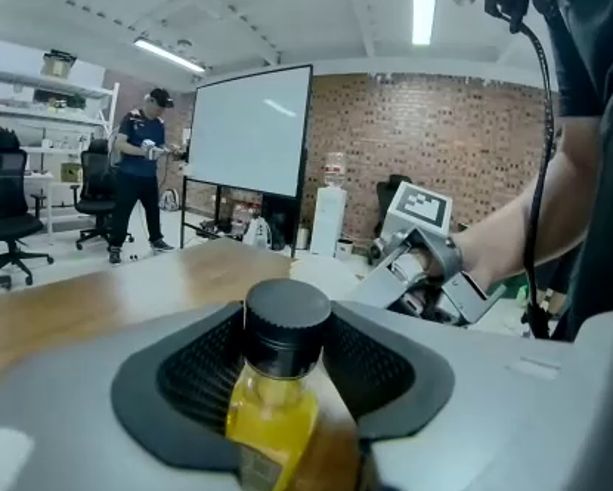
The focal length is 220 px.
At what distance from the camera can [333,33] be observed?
2.102 metres

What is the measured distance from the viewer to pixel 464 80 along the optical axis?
6.754 ft

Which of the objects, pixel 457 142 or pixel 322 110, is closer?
pixel 457 142

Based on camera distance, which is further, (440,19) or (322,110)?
(322,110)

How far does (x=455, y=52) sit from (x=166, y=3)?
3766 mm

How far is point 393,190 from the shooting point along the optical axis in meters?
2.393

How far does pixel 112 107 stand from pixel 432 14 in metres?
3.716

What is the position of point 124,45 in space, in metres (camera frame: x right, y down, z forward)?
(-2.858, -3.016, 1.919)

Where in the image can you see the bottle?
(272, 403)

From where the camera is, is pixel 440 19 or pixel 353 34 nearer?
pixel 440 19

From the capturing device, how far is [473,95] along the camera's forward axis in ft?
6.820

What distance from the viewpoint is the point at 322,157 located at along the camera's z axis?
292.6cm

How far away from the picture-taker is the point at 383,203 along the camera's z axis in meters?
2.457

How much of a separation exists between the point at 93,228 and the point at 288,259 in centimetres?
282.2

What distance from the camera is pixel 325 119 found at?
2779 millimetres

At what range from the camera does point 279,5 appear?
5.232 ft

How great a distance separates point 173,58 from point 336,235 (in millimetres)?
3305

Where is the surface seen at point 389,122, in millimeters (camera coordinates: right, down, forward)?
(1105, -1535, 2518)
